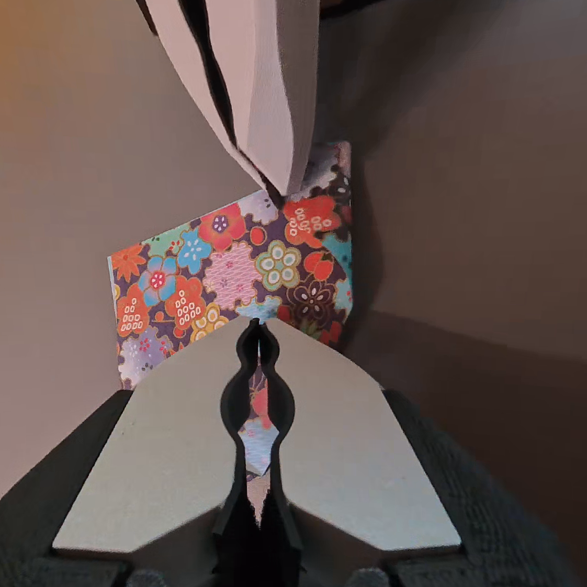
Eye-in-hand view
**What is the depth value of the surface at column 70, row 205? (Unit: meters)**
About 0.195 meters

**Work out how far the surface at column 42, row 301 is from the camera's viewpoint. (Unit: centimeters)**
About 19.1 centimeters

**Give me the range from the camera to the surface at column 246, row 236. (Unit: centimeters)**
About 15.7 centimeters

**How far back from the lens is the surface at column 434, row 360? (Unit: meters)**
About 0.126 meters

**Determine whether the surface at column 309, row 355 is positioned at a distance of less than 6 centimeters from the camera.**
No

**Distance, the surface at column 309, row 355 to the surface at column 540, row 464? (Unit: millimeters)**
About 68 millimeters

